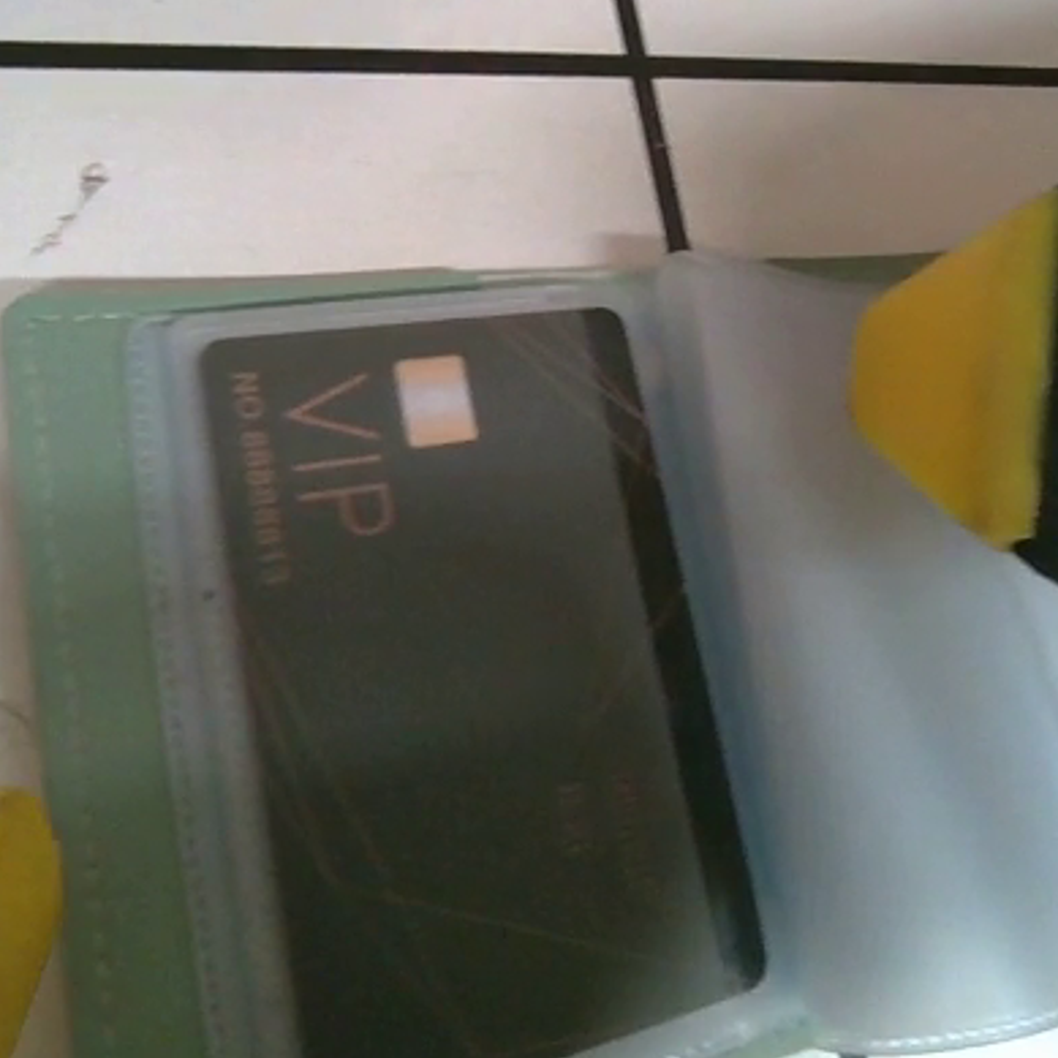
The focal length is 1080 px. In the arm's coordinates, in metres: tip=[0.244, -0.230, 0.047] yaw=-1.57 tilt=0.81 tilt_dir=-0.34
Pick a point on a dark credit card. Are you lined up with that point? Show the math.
Dark credit card: pixel (509, 849)
Going straight down, the gripper lands at: (492, 831)
Offset right in the picture ≈ 0.002 m
Offset up in the picture ≈ -0.003 m
Picture right, in the arm's axes = (cos(yaw), sin(yaw)) = (cos(-1.57), sin(-1.57)) = (0.001, -1.000)
Picture up, in the arm's axes = (-sin(yaw), cos(yaw)) = (1.000, 0.001)
Move = offset right * picture right + offset up * picture up = 0.002 * (0.001, -1.000) + (-0.003) * (1.000, 0.001) = (-0.003, -0.002) m
Target = tip + move = (0.244, -0.230) + (-0.003, -0.002) = (0.241, -0.232) m
Distance to move = sqrt((-0.003)^2 + (-0.002)^2) = 0.004 m
Lined up (within 0.02 m)? 0.004 < 0.02, so yes
